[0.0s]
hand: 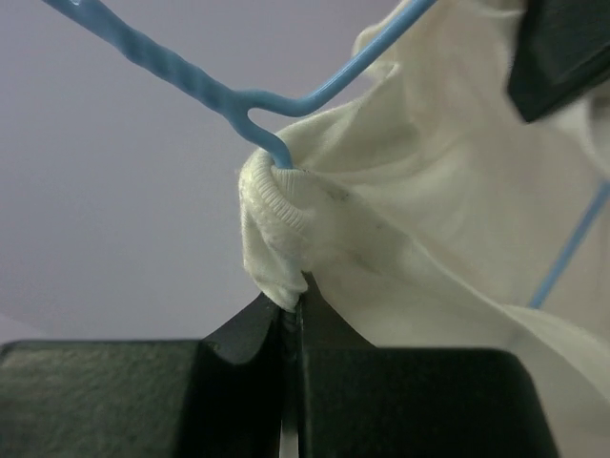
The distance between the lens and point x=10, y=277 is 0.59 m.
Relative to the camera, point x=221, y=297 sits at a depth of 0.68 m.
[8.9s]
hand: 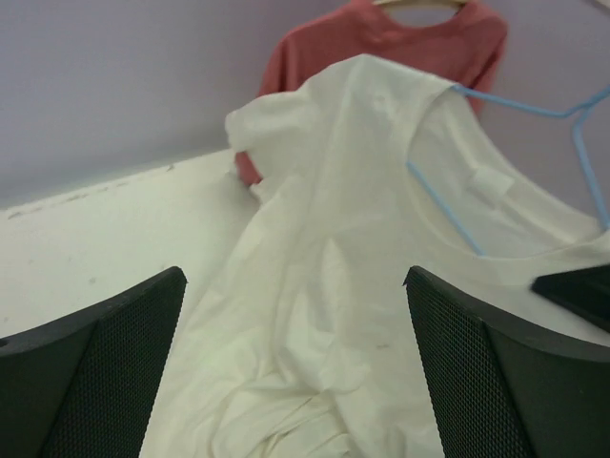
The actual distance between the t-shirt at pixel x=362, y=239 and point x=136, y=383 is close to 0.35 m.
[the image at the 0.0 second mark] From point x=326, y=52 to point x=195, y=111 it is 0.20 m.
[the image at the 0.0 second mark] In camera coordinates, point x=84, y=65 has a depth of 0.47 m.
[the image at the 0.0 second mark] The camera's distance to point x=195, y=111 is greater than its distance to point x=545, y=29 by 0.42 m.
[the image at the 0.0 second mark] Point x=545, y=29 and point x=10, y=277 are 0.74 m apart.
